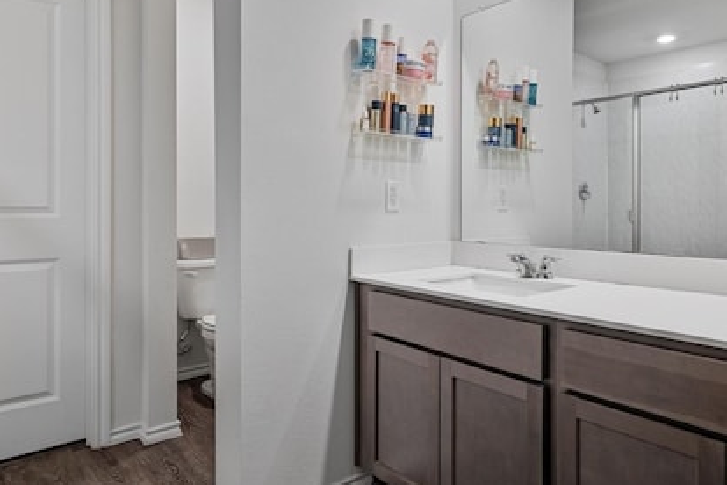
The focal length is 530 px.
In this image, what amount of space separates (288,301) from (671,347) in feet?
3.98

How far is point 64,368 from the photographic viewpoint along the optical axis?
2.59 metres

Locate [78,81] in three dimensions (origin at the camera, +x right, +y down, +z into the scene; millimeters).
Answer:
(-1310, -751, 2521)

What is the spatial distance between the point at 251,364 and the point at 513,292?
96 cm

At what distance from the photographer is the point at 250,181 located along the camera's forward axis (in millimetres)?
1788

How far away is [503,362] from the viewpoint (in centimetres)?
149

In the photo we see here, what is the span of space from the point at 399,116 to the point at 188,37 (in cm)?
205

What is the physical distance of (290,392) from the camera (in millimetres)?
1935

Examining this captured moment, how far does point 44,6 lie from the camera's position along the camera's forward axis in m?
2.43

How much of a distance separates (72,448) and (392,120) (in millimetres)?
2090

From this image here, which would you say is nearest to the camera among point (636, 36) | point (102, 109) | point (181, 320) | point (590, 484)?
point (590, 484)

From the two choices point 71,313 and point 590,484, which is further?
point 71,313

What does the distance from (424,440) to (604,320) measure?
804 millimetres

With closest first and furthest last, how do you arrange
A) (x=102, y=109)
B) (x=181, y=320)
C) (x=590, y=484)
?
(x=590, y=484) → (x=102, y=109) → (x=181, y=320)

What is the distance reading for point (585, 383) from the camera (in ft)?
4.24

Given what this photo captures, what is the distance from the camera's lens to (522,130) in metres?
2.13

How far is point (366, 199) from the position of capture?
210 cm

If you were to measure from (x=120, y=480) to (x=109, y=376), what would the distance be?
1.68 feet

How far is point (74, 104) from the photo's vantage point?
8.28 feet

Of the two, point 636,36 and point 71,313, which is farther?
point 71,313

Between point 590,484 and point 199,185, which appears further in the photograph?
point 199,185

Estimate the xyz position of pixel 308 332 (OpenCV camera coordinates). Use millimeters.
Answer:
(-192, 321, 1964)

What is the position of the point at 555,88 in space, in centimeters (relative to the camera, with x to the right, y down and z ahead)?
(76, -61, 200)
